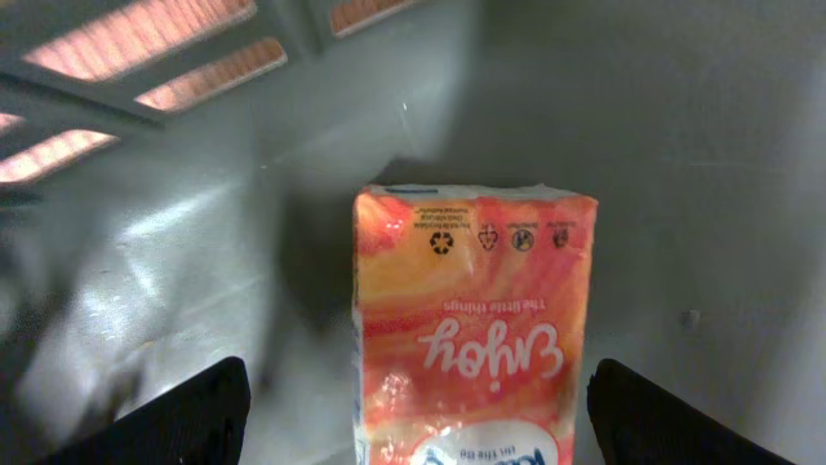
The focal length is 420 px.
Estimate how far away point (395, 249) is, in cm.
8.5
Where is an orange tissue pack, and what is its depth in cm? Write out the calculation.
Position in the image: (474, 252)
Endpoints: (354, 324), (583, 326)
Apparent size = √((583 - 354)² + (326 - 324)²) = 229 px
Real size ≈ 5.0 cm
Depth = focal length · real size / apparent size = 420 · 5.0 / 229 = 9.2 cm
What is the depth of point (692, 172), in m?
0.128
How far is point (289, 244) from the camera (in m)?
0.112
